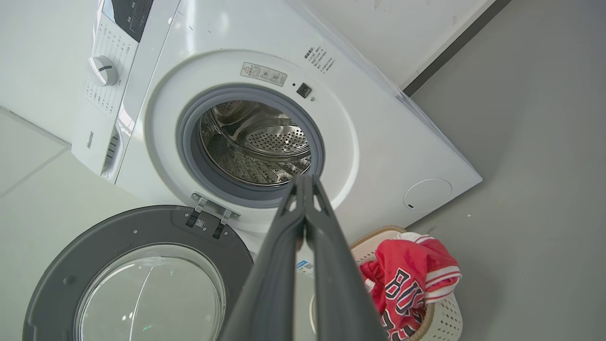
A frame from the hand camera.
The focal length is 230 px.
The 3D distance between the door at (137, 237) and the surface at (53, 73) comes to 1103 mm.
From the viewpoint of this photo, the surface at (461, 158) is 503 mm away.
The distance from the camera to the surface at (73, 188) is 1142 mm.
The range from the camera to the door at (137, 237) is 523 mm.
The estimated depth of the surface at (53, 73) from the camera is 1024 mm.
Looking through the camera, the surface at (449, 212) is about 594 mm away.
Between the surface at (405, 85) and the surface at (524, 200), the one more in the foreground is the surface at (524, 200).
